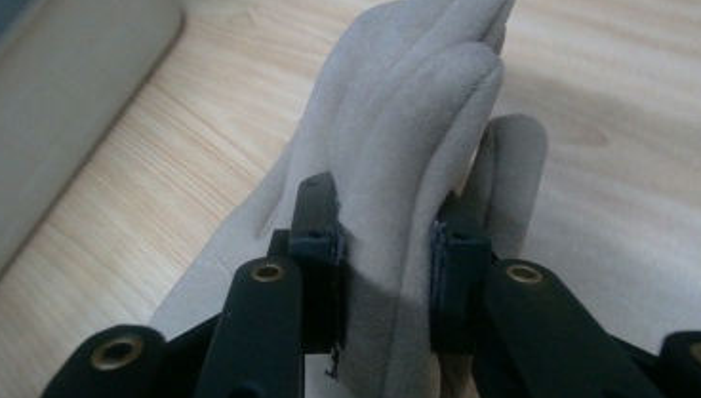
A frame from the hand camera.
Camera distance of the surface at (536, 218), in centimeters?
I'd estimate 15.8 centimeters.
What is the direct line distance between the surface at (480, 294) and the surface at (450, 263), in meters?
It comes to 0.008 meters.
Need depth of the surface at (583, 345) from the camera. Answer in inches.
I'd estimate 2.3 inches.
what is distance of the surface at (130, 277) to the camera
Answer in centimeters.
The depth is 19.8 centimeters.
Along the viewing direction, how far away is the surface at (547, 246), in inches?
I'd say 6.0 inches.
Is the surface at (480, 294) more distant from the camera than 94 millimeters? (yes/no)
no
